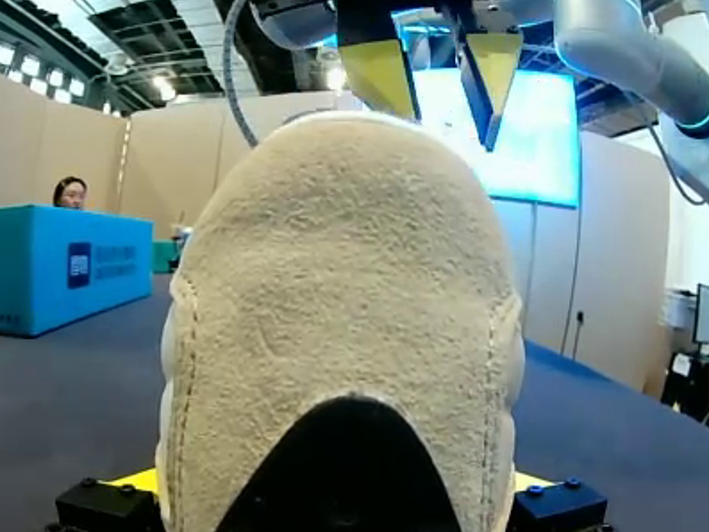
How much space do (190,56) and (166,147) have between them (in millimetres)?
3211

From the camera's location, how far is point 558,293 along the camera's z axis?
2174mm

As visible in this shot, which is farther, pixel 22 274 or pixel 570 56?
pixel 570 56

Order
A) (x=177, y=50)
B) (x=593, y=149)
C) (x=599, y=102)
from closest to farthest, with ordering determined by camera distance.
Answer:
(x=593, y=149) → (x=599, y=102) → (x=177, y=50)

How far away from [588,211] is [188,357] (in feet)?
8.669

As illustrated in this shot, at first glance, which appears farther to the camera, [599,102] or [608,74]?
[599,102]

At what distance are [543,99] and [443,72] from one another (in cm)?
49.4

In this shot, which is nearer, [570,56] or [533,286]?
[570,56]

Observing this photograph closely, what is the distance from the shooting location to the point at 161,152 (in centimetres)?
235.9

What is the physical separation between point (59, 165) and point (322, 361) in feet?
9.002

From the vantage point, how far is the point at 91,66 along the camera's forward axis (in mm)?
4147

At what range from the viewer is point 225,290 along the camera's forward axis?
5.8 centimetres

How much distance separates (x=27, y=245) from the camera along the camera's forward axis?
0.276 meters

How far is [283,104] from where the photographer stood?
2259mm

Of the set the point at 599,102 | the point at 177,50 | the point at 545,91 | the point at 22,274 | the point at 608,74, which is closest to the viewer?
the point at 22,274

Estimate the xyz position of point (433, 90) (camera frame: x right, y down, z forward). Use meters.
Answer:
(0.385, -0.866, 1.679)

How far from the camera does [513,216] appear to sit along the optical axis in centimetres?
188.5

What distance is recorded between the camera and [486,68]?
12.9 centimetres

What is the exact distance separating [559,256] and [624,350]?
2.904ft

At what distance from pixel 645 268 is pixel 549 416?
8.858ft

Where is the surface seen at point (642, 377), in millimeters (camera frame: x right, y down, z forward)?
(2189, 736, 2147)

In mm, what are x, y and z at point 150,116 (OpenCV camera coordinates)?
(-1465, -1159, 2355)

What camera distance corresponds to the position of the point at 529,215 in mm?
1715
